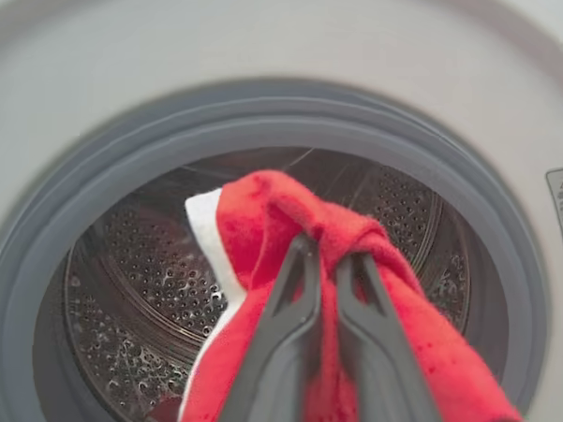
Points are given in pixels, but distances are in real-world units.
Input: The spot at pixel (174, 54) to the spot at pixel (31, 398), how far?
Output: about 8.3 inches
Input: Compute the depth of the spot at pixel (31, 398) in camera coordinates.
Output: about 10.7 inches
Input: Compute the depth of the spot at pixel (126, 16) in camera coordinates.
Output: about 7.9 inches
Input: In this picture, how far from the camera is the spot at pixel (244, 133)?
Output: about 8.7 inches
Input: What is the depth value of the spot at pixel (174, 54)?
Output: about 8.2 inches
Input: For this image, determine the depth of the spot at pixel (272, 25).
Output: about 8.1 inches
